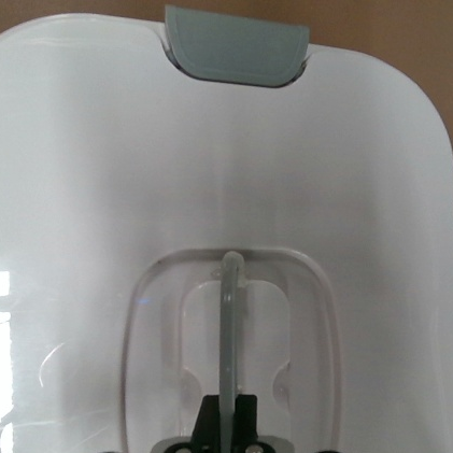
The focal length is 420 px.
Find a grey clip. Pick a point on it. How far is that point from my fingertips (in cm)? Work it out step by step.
Where the fingertips would meet: pixel (227, 420), depth ≈ 16.4 cm
Grey clip: pixel (215, 47), depth ≈ 21.4 cm
Forward = object depth − fingertip depth = 21.4 − 16.4 = 5.0 cm
Right of the fingertips ≈ -0.9 cm
Down from the fingertips ≈ -17.3 cm
Total distance = √(forward² + right² + down²) = √(5.0² + (-0.9)² + (-17.3)²) = 18.0 cm
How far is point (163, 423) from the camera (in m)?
0.189
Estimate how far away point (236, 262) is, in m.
0.193
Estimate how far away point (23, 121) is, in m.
0.193
